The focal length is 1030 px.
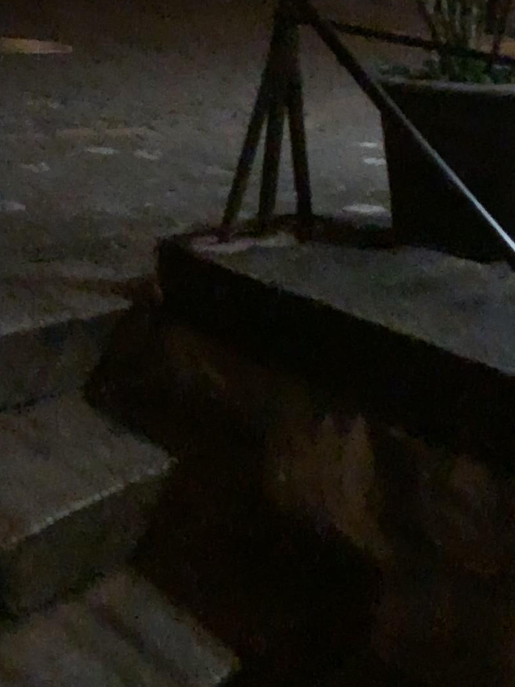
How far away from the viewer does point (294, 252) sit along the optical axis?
2046 millimetres

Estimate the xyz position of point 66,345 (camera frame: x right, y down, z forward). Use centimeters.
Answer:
(-36, 0, 194)

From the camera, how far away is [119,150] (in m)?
3.33

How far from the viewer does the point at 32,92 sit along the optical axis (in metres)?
4.30

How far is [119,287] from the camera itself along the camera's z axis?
2087 mm

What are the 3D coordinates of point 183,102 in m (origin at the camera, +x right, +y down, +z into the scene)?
(-0.31, -1.00, 4.23)

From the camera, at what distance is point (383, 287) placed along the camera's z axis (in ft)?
6.21

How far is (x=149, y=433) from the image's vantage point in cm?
192

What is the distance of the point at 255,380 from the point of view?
1.98 meters

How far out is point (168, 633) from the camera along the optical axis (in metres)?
1.62

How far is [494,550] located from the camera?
1.63m
